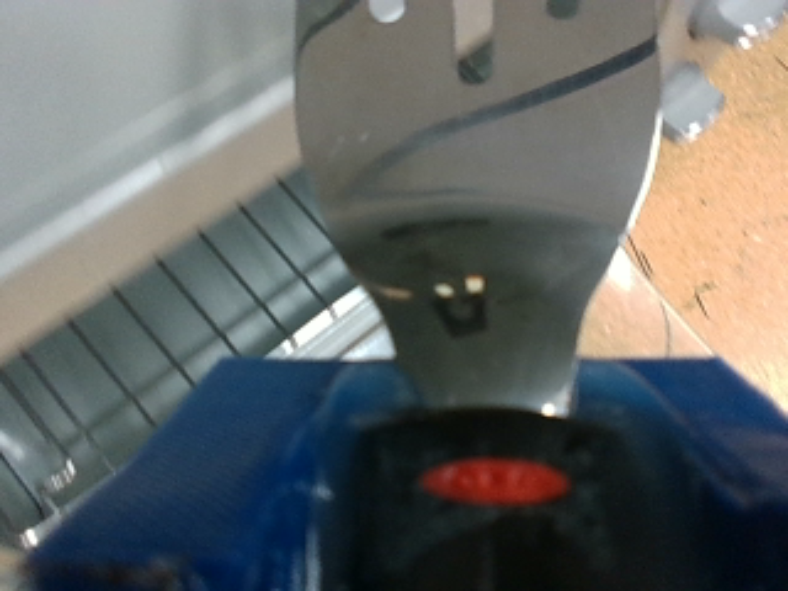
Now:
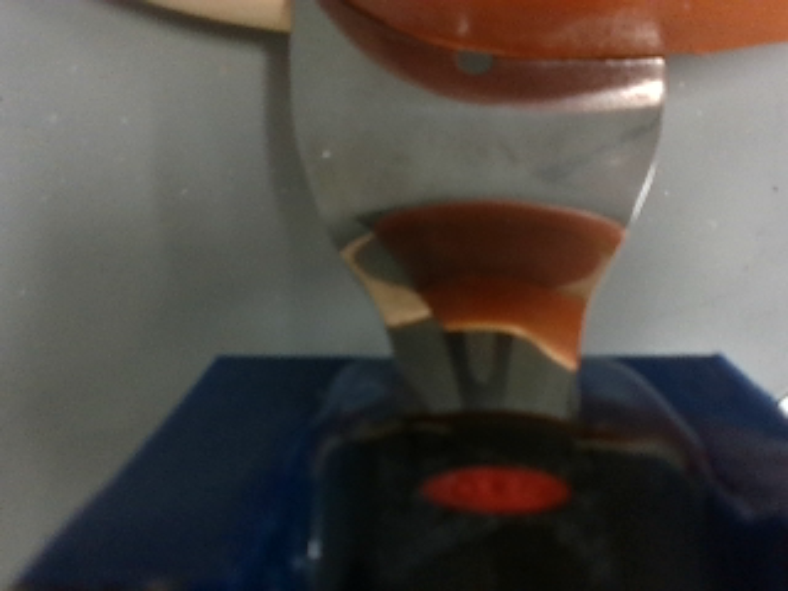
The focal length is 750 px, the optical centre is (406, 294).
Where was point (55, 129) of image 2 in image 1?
out of view
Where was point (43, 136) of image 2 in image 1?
out of view
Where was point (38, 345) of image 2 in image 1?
out of view
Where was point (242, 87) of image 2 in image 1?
out of view
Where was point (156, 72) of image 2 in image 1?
out of view
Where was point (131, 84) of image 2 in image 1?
out of view
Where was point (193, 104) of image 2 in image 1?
out of view
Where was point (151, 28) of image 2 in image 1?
out of view
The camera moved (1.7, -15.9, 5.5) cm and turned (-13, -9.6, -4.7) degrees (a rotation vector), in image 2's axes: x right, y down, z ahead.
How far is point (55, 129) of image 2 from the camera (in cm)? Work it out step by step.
Match in image 1: out of view, so can't triangulate
Estimated depth ≈ 11.0 cm
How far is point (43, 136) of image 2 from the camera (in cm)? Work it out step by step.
Match in image 1: out of view, so can't triangulate
Estimated depth ≈ 11.0 cm
